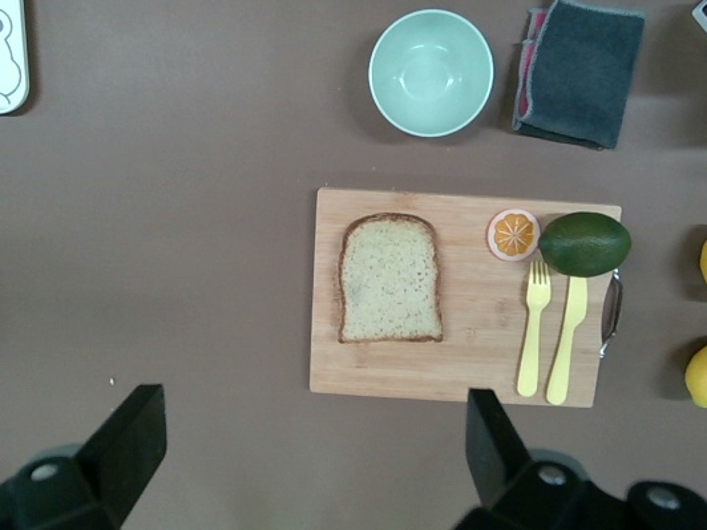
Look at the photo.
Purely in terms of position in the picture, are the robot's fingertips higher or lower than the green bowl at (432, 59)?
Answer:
lower
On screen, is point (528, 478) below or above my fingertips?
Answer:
below
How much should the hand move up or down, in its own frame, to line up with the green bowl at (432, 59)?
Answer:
6.9 inches up
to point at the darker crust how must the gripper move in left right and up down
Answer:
2.3 inches to the right / 0.4 inches up
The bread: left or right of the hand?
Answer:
right
